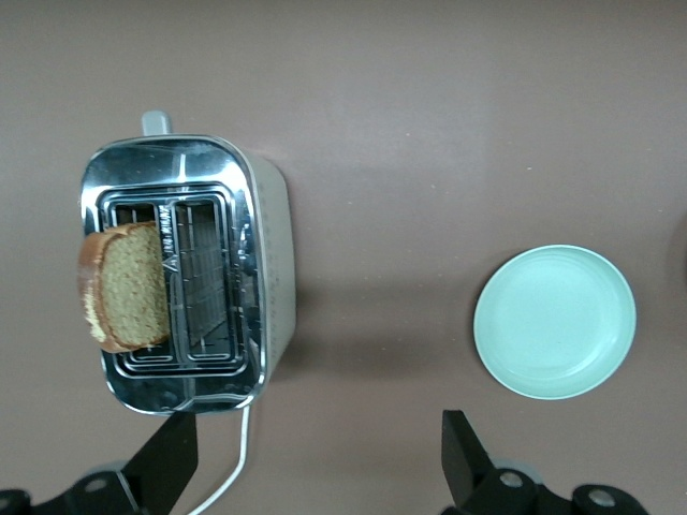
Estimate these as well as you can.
Operator: From the camera's view, is it false that the bread slice at x=122, y=292 is to the left of the gripper?
Robot: no
Operator: A person stands in front of the camera, facing it. Which of their hands, left or right, is farther from the toaster at x=216, y=199?
Robot: left
Operator: In photo terms, if a rope tied to the toaster at x=216, y=199 is pulled leftwards, does the toaster at x=216, y=199 move away from the centre or toward the centre?
Robot: away from the centre
